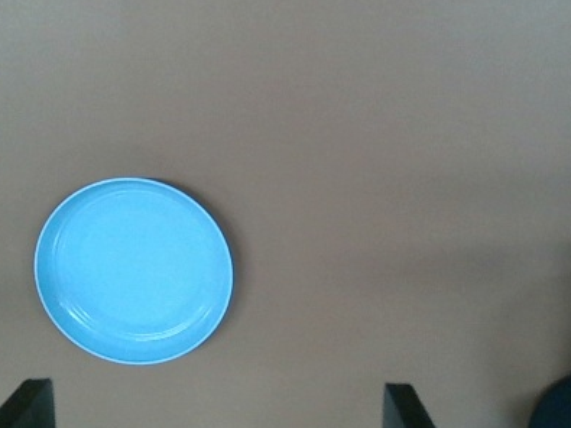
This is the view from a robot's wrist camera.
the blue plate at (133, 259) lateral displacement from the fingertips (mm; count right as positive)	-116
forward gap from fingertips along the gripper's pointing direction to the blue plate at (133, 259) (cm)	40.9
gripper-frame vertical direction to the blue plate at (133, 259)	down
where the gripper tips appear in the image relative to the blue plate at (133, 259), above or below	below
